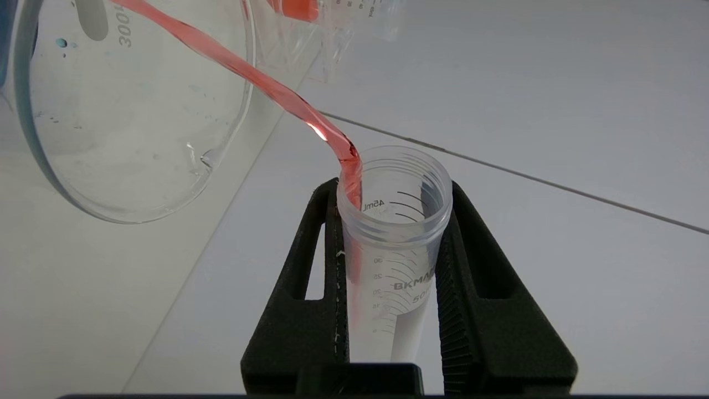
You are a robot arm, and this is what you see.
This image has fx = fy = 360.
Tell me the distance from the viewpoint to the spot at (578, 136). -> 426 mm
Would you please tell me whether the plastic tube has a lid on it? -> No, the tube is open at the top.
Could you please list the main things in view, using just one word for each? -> Beaker, tube, liquid, gripper, table
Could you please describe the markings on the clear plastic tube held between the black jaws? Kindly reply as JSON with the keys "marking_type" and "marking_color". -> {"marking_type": "graduated measurement lines with printed text", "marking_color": "black"}
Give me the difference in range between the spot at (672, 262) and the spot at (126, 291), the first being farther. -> 100 mm
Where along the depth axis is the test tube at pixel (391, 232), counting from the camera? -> 129 mm
